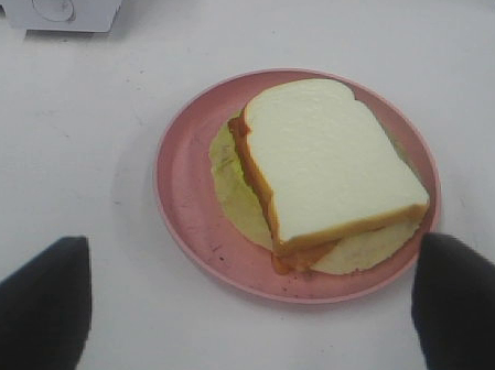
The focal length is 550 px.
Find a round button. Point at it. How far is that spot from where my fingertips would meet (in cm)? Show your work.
Where the fingertips would meet: at (254, 275), depth ≈ 12.0 cm
Round button: at (51, 3), depth ≈ 49.0 cm
Ahead = object depth − fingertip depth = 49.0 − 12.0 = 37.0 cm
Right of the fingertips ≈ -17.9 cm
Down from the fingertips ≈ -14.5 cm
Total distance = √(ahead² + right² + down²) = √(37.0² + (-17.9)² + (-14.5)²) = 43.6 cm
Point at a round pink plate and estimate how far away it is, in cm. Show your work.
Location: (198, 225)
Edge pixels: (155, 186), (439, 186)
Apparent size = 439 − 155 = 284 px
Real size ≈ 20.3 cm
Depth = focal length × real size ÷ apparent size = 550 × 20.3 ÷ 284 = 39.3 cm
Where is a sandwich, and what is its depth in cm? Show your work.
Location: (315, 185)
Edge pixels: (253, 98), (371, 267)
Apparent size = √((371 − 253)² + (267 − 98)²) = 206 px
Real size ≈ 14.8 cm
Depth = focal length × real size ÷ apparent size = 550 × 14.8 ÷ 206 = 39.5 cm
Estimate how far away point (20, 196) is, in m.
0.417
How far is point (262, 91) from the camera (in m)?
0.424
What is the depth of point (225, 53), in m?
0.528
